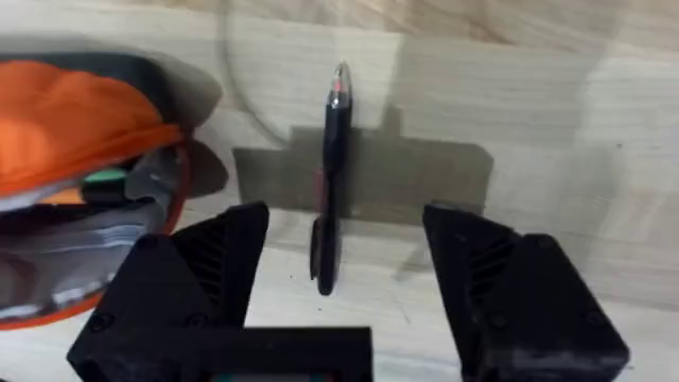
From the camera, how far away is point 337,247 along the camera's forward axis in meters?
0.229

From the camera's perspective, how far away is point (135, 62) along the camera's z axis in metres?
0.185

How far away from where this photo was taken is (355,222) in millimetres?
223

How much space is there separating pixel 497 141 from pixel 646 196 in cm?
7.9

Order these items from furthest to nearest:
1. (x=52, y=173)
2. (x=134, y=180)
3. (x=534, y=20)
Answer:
1. (x=134, y=180)
2. (x=534, y=20)
3. (x=52, y=173)

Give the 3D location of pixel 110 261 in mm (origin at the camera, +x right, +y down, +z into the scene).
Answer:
(-106, 35, 176)

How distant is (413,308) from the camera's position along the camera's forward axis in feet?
0.837

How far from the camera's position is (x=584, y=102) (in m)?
0.169

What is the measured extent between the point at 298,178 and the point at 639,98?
0.162 m

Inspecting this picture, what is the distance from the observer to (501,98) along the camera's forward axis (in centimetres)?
17.3

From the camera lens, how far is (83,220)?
19.7cm

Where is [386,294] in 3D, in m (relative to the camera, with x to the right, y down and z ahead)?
(0.028, 0.071, 0.252)

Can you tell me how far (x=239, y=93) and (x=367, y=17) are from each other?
0.237 feet

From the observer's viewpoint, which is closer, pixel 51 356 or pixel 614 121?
pixel 614 121

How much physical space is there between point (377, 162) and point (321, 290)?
3.63 inches

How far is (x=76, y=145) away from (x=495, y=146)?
17.4 centimetres

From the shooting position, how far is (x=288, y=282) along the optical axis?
0.260 m

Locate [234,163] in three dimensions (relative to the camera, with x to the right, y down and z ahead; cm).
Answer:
(-6.0, -1.2, 21.4)

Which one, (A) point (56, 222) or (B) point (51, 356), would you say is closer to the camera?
(A) point (56, 222)

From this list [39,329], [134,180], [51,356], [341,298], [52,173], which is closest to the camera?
[52,173]

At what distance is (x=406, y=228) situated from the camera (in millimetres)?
220

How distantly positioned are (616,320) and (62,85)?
1.027ft

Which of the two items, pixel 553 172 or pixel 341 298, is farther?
pixel 341 298
